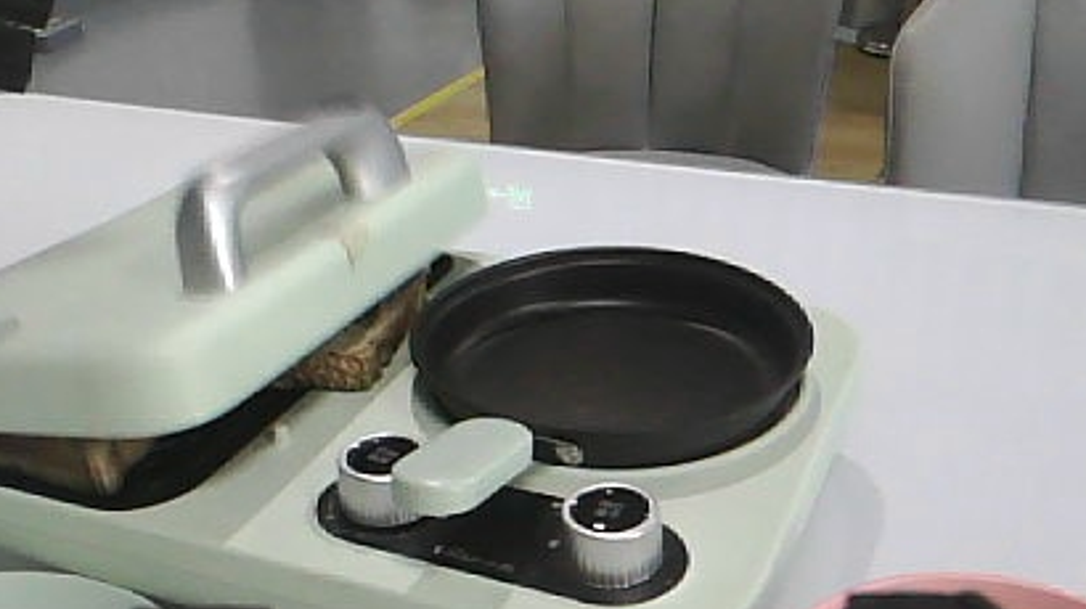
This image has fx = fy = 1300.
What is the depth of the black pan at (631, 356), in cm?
51.7
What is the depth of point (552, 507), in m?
0.452
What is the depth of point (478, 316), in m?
0.578
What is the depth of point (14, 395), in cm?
45.7
